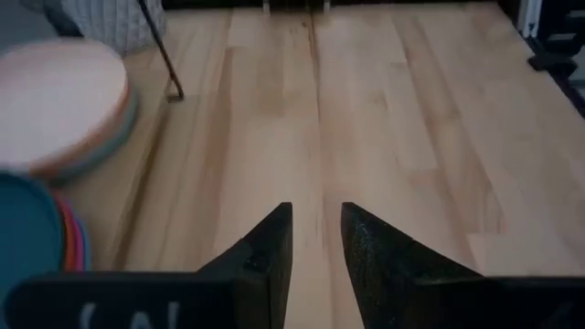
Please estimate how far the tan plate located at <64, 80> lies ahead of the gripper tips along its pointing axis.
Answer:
About 232 mm along the axis.
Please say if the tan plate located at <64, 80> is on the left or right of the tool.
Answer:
Left, no doubt.
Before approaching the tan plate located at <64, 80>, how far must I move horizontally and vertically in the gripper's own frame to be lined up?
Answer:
Go 260 mm to the left and 35 mm up.
